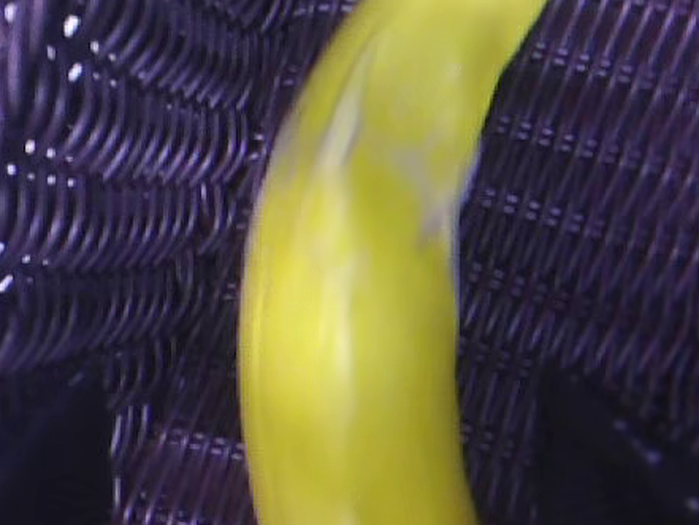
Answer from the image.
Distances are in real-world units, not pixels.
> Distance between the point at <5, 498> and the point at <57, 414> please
The segment joining the point at <5, 498> and the point at <57, 414> has a length of 0.6 inches.
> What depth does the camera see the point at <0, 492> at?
The range from the camera to the point at <0, 492> is 3.3 inches.
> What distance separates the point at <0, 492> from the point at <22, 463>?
Going straight from the point at <0, 492> to the point at <22, 463> covers 0.2 inches.
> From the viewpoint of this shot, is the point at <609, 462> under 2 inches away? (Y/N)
N
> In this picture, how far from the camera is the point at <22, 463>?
Relative to the camera, the point at <22, 463> sits at a depth of 3.5 inches.
